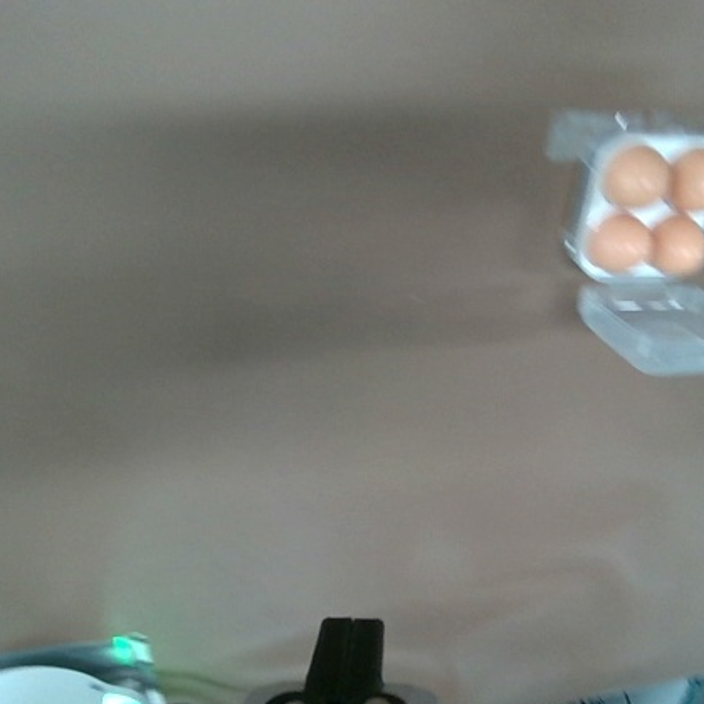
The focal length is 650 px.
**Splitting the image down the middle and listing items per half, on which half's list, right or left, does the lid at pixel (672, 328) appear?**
Right.

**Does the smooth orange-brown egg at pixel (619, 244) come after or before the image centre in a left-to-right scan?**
After.

